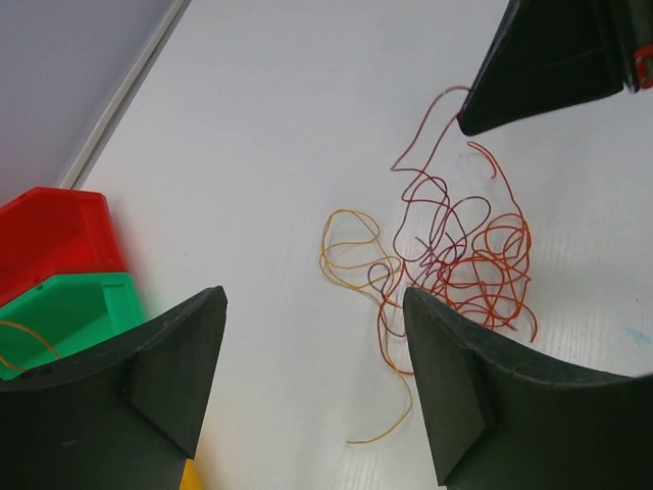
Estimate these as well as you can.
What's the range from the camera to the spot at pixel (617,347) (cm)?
31.3 centimetres
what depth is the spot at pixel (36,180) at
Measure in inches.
19.7 inches
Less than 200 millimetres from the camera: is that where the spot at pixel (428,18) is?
no
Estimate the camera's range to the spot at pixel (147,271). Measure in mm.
435 millimetres
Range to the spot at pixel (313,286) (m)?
0.388 metres
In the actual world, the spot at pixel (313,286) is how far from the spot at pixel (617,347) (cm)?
25.8 centimetres
